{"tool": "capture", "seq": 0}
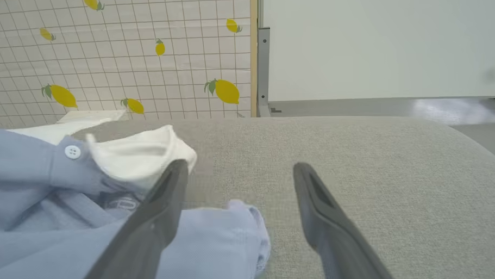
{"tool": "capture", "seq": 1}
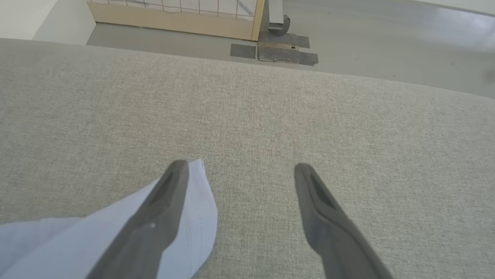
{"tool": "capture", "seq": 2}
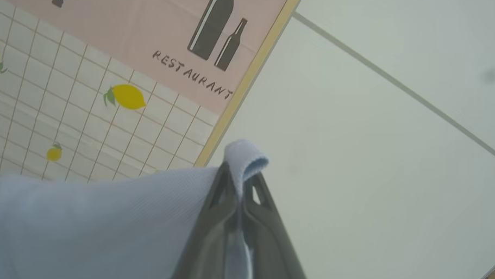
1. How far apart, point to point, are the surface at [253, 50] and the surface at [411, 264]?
It's about 94.9 cm.
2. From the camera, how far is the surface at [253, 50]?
The camera is 53.4 cm from the surface at [253, 50].
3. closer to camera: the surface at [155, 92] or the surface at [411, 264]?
That's the surface at [155, 92].
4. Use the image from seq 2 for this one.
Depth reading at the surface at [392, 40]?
I'd estimate 68.9 cm.
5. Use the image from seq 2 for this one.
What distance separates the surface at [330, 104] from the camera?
Depth: 74.3 cm.
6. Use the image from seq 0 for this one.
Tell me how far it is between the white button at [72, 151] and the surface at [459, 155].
Around 44.7 cm.
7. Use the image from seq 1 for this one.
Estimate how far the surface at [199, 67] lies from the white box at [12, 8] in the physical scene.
Estimated: 61.9 cm.
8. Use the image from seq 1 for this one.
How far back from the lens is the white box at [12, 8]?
The white box at [12, 8] sits about 55.6 cm away.
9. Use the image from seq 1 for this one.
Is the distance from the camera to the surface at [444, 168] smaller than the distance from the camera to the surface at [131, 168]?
Nope.
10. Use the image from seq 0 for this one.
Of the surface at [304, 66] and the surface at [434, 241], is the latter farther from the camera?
Nope.
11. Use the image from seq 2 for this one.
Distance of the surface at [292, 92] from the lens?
Somewhere near 72.6 cm.
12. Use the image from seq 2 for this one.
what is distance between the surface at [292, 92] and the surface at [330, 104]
Roughly 10.9 cm in a straight line.
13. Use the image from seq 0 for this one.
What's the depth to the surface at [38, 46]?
Roughly 82.3 cm from the viewpoint.
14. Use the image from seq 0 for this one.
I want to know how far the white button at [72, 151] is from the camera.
Its depth is about 21.2 cm.
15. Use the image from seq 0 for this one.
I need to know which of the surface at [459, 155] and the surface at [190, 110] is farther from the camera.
Looks like the surface at [190, 110].
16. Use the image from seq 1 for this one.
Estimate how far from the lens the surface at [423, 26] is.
Approximately 94.6 cm.
